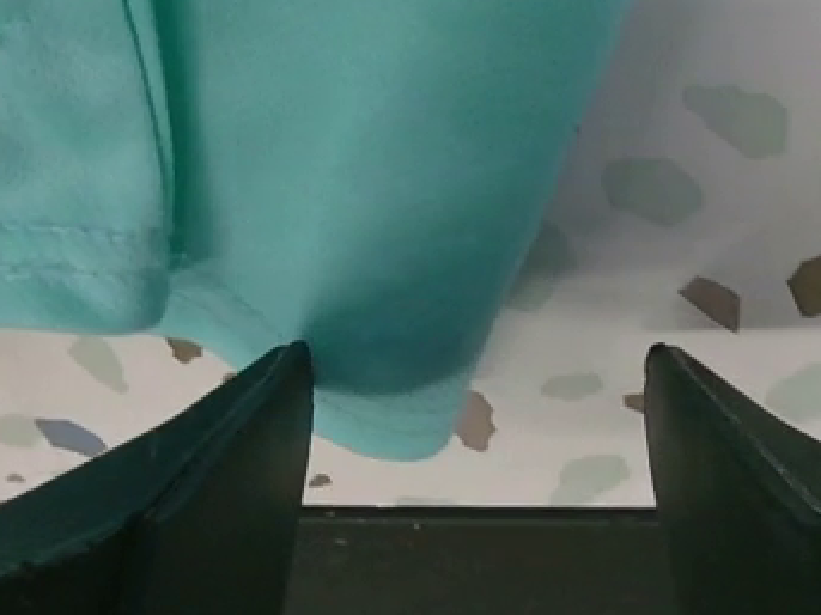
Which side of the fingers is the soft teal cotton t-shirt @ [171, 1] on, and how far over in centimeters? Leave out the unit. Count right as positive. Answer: -3.9
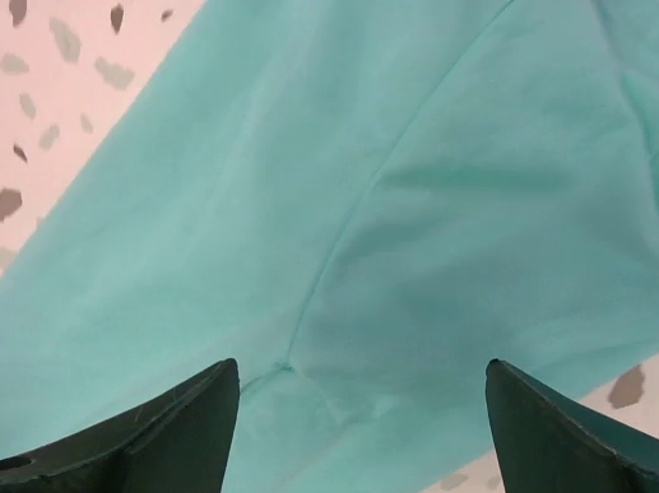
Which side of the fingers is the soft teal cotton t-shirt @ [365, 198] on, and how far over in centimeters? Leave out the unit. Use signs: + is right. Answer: +0.1
